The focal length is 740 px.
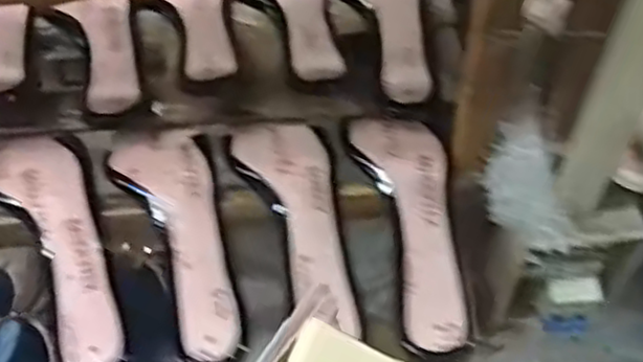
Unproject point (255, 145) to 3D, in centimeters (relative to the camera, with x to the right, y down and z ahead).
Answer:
(-4.9, -2.6, 54.1)

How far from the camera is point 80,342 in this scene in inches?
18.29

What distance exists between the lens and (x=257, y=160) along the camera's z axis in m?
0.53

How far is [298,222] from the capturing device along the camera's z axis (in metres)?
0.50

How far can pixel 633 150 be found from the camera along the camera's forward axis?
18.51 inches

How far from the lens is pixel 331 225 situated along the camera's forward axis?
49.8 cm

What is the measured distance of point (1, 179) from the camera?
0.52m

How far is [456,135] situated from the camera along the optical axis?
0.52 meters

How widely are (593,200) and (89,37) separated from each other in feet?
1.30

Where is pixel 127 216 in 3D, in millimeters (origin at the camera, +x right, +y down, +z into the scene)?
(-133, 24, 505)

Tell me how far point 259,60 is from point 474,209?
0.20 metres

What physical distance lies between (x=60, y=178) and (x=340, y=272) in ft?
0.68

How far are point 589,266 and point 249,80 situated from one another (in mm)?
279

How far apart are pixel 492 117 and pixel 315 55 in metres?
0.14

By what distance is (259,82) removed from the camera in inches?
21.92

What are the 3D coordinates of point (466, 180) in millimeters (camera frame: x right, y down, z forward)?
(103, 0, 522)

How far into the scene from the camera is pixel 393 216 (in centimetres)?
51.5

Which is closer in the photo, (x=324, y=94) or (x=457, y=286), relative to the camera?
(x=457, y=286)

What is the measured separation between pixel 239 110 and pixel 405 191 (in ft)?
0.47

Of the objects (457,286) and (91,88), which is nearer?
(457,286)

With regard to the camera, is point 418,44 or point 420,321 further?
point 418,44
